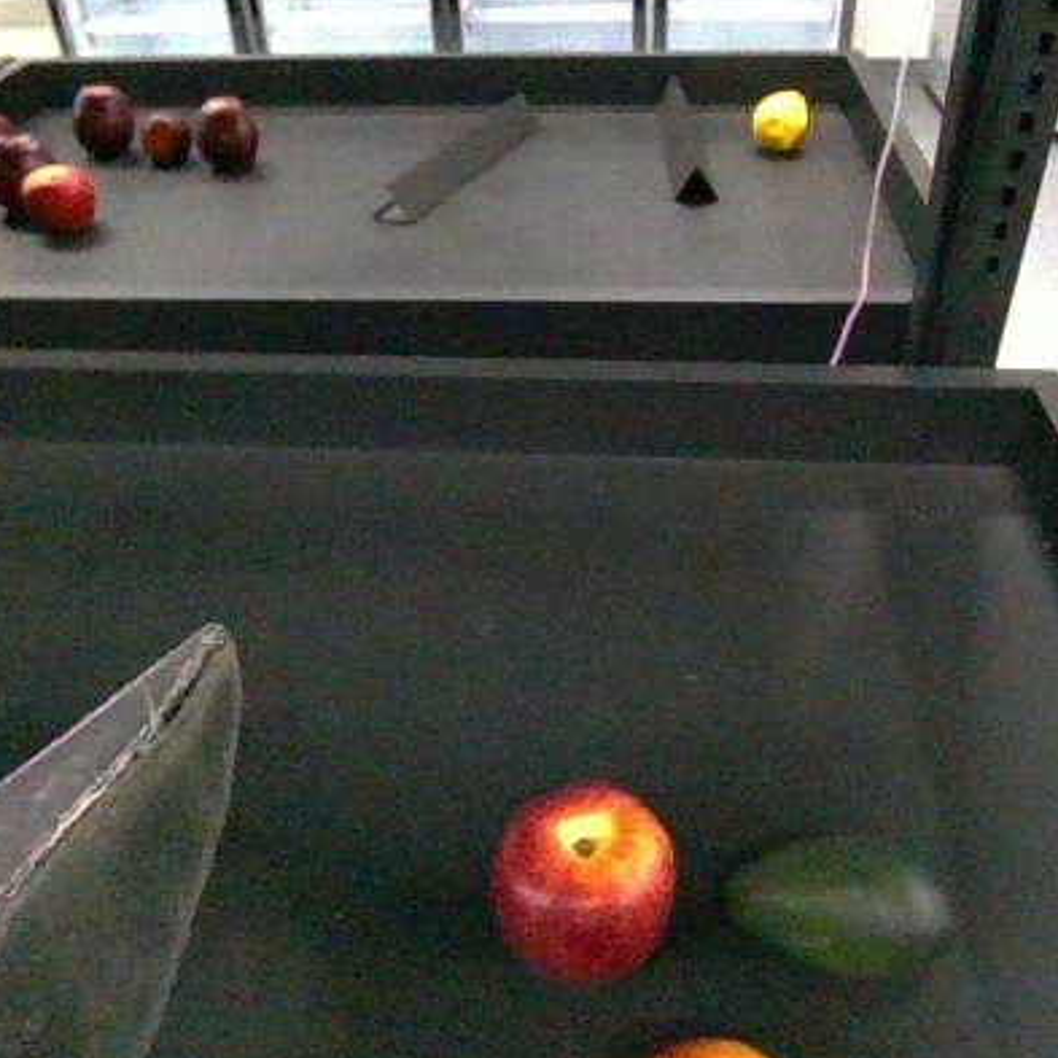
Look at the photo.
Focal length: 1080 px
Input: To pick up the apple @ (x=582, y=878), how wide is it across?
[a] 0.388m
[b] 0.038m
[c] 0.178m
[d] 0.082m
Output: d
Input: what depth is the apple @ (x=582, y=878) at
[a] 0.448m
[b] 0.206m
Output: a
